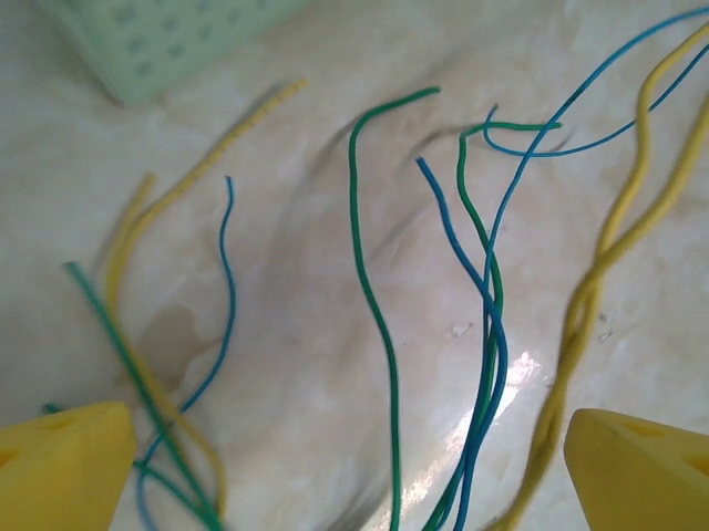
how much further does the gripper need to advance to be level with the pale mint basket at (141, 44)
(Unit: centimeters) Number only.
10.7

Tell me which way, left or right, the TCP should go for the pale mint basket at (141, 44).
left

